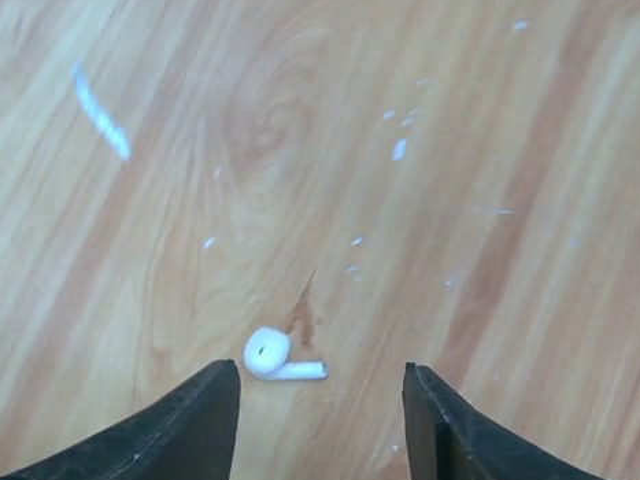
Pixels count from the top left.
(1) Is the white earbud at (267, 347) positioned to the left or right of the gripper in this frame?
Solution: left
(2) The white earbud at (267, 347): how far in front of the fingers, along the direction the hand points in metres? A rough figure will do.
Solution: 0.05
